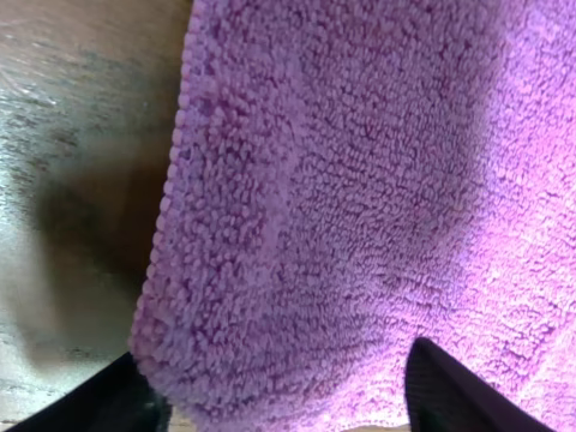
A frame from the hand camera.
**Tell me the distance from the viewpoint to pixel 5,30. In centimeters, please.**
6.4 centimeters, roughly.

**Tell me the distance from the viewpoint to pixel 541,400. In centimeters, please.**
15.5 centimeters, roughly.

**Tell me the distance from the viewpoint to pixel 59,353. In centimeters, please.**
8.8 centimeters, roughly.

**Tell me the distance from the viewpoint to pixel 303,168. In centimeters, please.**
8.4 centimeters, roughly.

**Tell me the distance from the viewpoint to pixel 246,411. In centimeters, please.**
9.6 centimeters, roughly.

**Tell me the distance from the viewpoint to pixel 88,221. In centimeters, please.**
7.9 centimeters, roughly.

